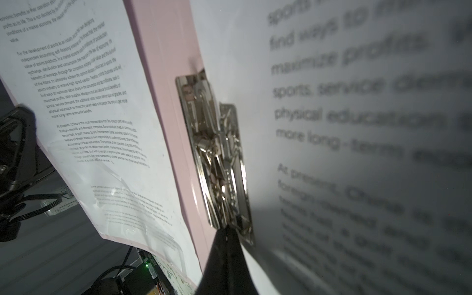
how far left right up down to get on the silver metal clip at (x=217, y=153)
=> Left by 0.4 cm, up by 4.8 cm.
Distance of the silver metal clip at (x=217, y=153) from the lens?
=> Around 8.0 cm.
